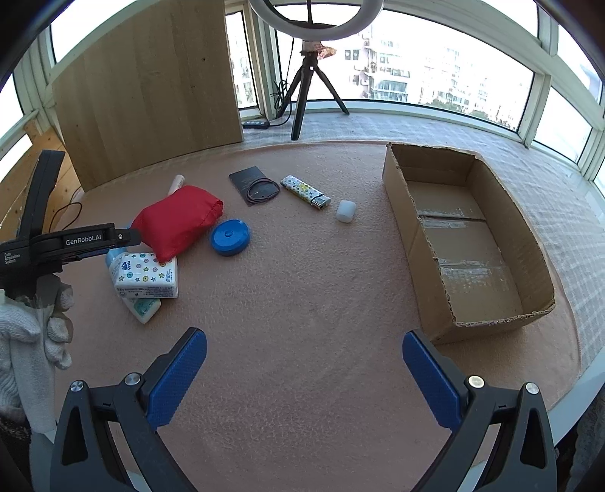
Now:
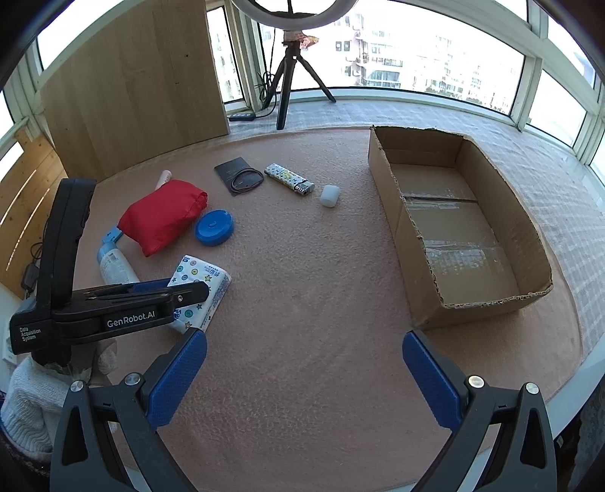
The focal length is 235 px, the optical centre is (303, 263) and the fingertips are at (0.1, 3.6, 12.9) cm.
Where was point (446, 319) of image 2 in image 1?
[456, 336]
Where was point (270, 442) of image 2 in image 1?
[284, 451]
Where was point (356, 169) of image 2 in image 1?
[370, 185]
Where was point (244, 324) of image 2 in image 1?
[261, 336]
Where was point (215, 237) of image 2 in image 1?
[231, 247]
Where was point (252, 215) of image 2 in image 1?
[269, 226]
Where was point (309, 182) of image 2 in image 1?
[325, 196]
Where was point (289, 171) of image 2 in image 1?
[306, 184]
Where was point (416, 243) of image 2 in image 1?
[431, 264]
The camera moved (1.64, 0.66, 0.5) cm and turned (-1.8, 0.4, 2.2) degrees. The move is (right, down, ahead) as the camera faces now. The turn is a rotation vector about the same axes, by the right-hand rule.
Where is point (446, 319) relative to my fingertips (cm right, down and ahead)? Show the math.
Same point in image 1: (456, 336)
Lens distortion: too large to triangulate
Depth ≈ 16.1 cm
Right of the camera ≈ 11.6 cm
Down from the camera ≈ 4.5 cm
Offset = (right, down, depth) - fingertips = (11.6, 4.5, 16.1) - (0.1, 3.6, 12.9) = (11.5, 0.9, 3.2) cm
Between the fingers? no
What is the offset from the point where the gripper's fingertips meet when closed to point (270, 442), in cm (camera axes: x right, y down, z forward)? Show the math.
Same point in image 1: (284, 451)
Lens distortion: too large to triangulate
Depth ≈ 15.3 cm
Right of the camera ≈ -2.7 cm
Down from the camera ≈ 15.0 cm
Offset = (right, down, depth) - fingertips = (-2.7, 15.0, 15.3) - (0.1, 3.6, 12.9) = (-2.8, 11.4, 2.4) cm
Between the fingers? no
